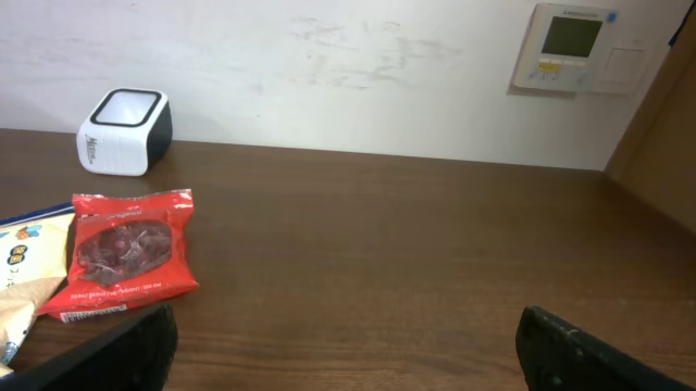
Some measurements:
**Should the camera pan right to bring the red sachet near (128, 272) to the centre of the shot? Format: JSON**
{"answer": "no"}

**Imagine arms parked at each side of the frame. Which arm, right or left, would need to stretch more to reach the red sachet near (128, 272)? Format: JSON**
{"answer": "right"}

